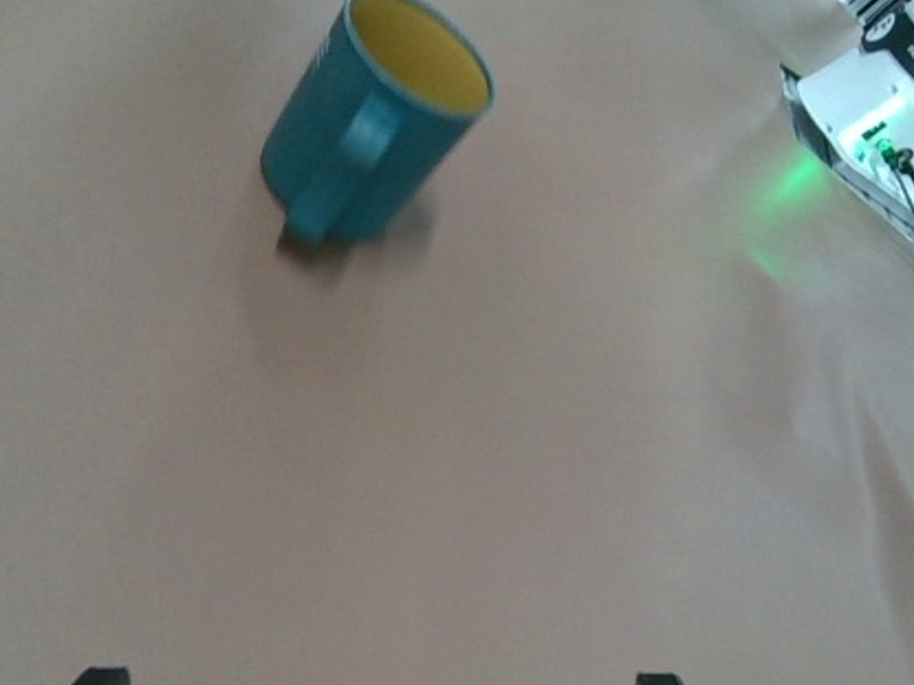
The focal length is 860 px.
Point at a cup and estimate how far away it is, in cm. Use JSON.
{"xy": [355, 104], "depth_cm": 36.9}
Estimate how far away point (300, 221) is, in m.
0.398
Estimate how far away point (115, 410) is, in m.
0.314
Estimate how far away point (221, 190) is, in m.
0.408
